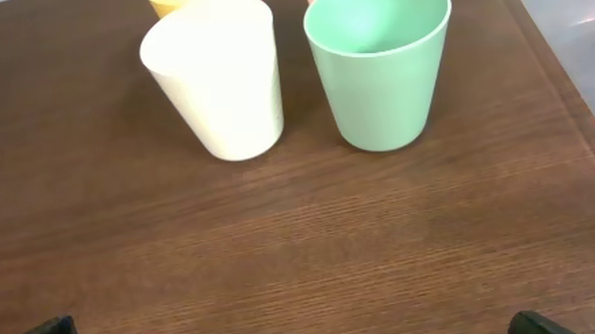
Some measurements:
If the robot turned its wrist camera as little as possible so that the white cup at (208, 49) ended up dead centre, would it turn right or left?

Left.

For a person facing the camera, which one is on their right, the white cup at (208, 49) or the green cup at (374, 22)?

The white cup.

